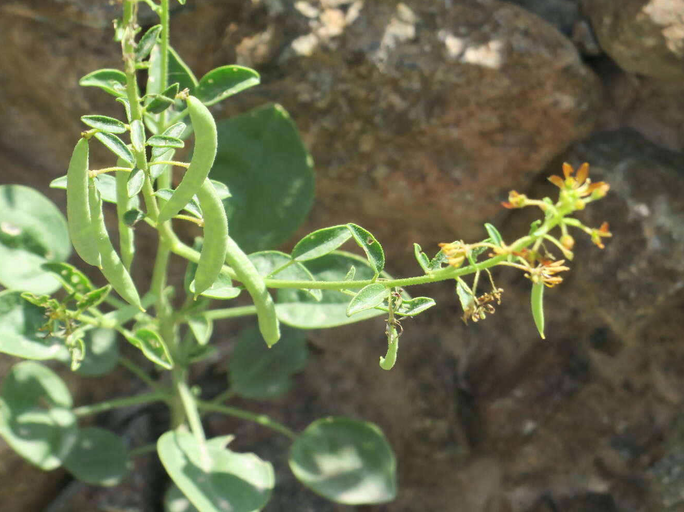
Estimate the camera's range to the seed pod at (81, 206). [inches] 13.6 in
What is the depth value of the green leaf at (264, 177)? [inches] 17.4 in
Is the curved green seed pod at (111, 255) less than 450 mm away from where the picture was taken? yep
